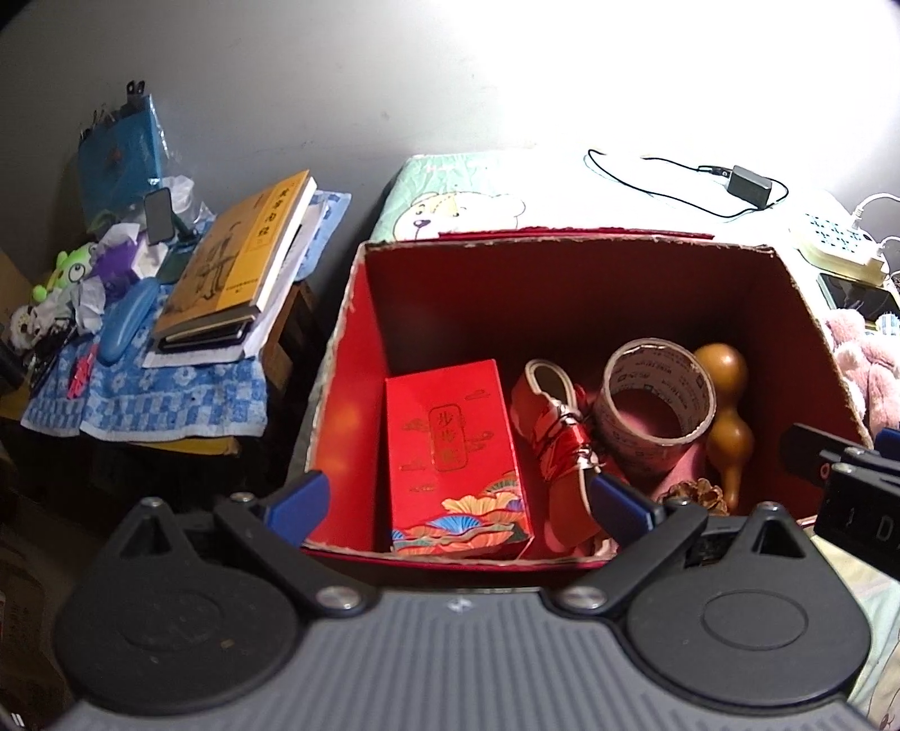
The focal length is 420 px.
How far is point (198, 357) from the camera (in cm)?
40.5
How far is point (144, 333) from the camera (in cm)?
45.2
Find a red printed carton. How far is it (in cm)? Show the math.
Pixel: (455, 450)
Edge pixels: (389, 464), (515, 458)
Apparent size = √((515 - 389)² + (464 - 458)²) = 126 px
Actual size ≈ 7.9 cm
Depth = focal length × actual size / apparent size = 420 × 7.9 / 126 = 26.3 cm
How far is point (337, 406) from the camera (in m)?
0.207
